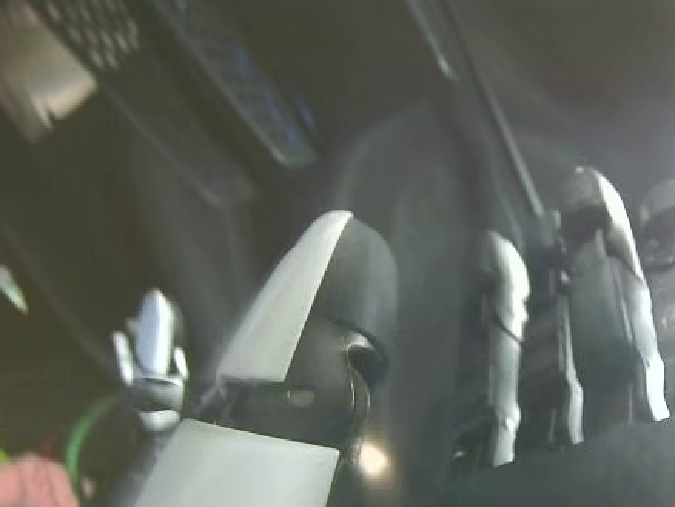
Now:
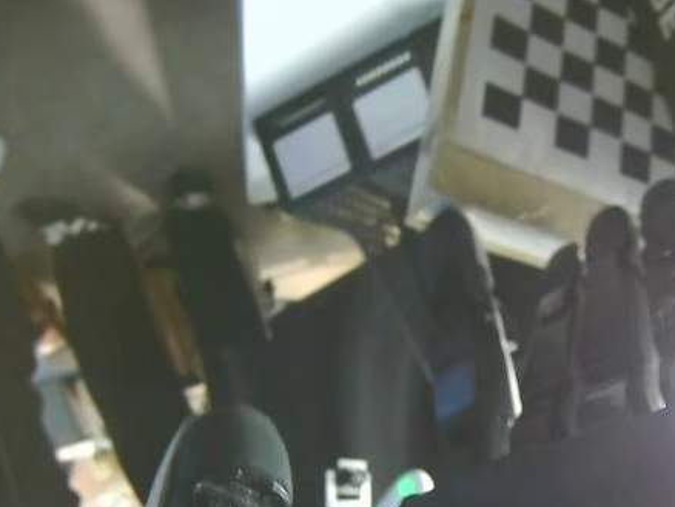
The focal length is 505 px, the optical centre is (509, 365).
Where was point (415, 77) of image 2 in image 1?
out of view
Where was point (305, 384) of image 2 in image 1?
[107, 233]
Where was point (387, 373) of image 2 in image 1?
[203, 203]
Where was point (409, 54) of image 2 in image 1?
out of view
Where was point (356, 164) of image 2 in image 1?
out of view
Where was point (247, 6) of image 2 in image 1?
out of view
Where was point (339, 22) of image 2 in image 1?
out of view
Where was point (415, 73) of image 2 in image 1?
out of view
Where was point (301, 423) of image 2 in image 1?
[119, 280]
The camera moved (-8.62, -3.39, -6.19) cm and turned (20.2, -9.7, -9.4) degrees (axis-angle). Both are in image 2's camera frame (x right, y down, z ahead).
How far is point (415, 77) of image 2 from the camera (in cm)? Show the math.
Same point in image 1: out of view, so can't triangulate
Depth by eye ≈ 40.8 cm
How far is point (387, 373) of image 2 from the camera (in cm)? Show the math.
Same point in image 1: (203, 203)
Lens distortion: small
With the camera's turn undone = (203, 203) rotated by (-20.2, 9.7, 9.4) degrees = (336, 356)
Shift in x = 336 − 387 = -51 px
Pixels from centre = 336 − 509 = -173 px
Depth = (focal length × move right − pixels from centre × move ahead) / shift = (505 × (-8.62) − (-173) × (-6.19)) / (-51) = (-4353.1 − 1070.87) / (-51) = -5423.97 / (-51) = 106.4 cm
